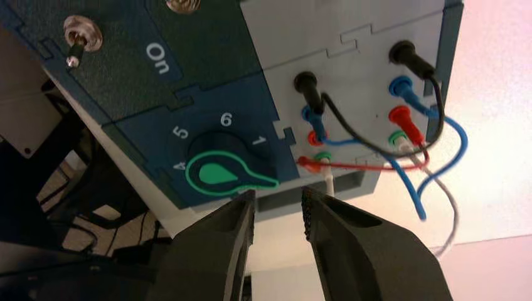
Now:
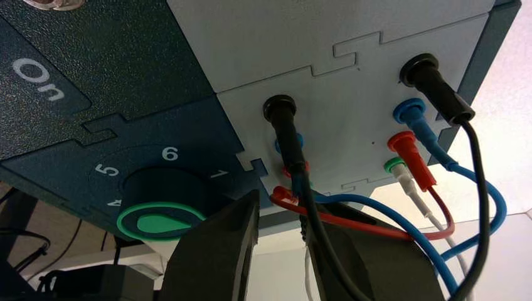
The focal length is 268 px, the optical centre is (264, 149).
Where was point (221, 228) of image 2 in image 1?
on the gripper
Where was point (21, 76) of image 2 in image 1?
[148, 56]
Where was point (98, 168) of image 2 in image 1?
[175, 131]
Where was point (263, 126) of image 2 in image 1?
[294, 98]
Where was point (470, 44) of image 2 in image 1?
[435, 33]
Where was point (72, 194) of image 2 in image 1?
[151, 155]
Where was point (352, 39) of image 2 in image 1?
[353, 30]
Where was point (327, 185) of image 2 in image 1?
[343, 158]
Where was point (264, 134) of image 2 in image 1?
[294, 105]
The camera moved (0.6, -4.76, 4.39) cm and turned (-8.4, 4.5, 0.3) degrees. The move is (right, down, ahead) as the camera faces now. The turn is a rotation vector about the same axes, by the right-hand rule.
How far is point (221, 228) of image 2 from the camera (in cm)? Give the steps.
Match in image 1: it moves with the camera, so can't triangulate
Depth ≈ 8.7 cm
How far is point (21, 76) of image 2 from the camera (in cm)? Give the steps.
Match in image 1: (148, 56)
Lens distortion: small
With the camera's turn undone = (148, 56) rotated by (8.4, -4.5, -0.3) degrees = (112, 5)
Disparity in x = 112 - 21 = 91 px
Pixels from centre = 112 - 264 = -152 px
Depth = (focal length · move right - pixels from centre · move ahead) / disparity = (268 · 0.6 - (-152) · 4.39) / 91 = (160.8 - (-667.28)) / 91 = 828.08 / 91 = 9.1 cm
